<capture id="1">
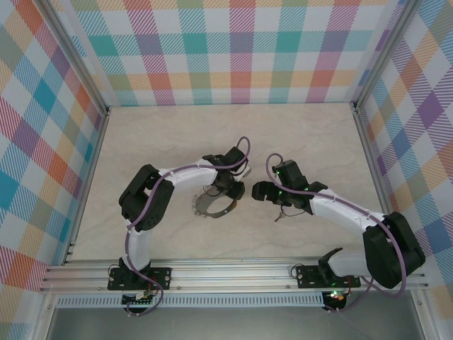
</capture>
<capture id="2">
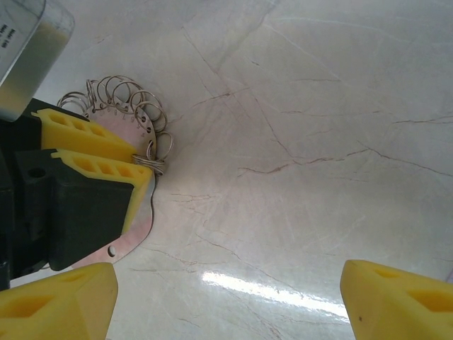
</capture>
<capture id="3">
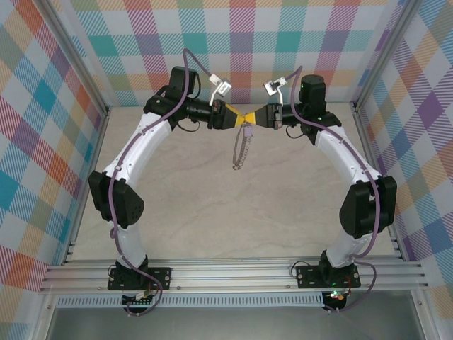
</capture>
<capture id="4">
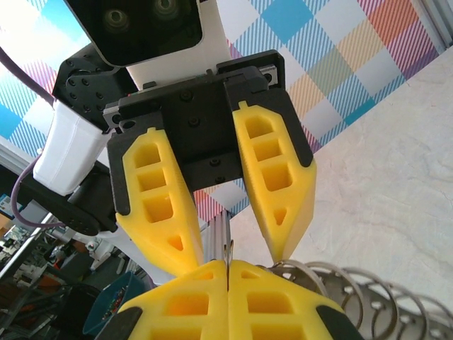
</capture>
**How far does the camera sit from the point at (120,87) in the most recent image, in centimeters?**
22.9cm.

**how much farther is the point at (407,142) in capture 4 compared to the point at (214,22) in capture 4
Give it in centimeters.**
40.8cm.

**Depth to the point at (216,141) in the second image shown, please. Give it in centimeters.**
17.1cm.

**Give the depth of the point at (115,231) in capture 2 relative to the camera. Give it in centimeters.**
14.9cm.

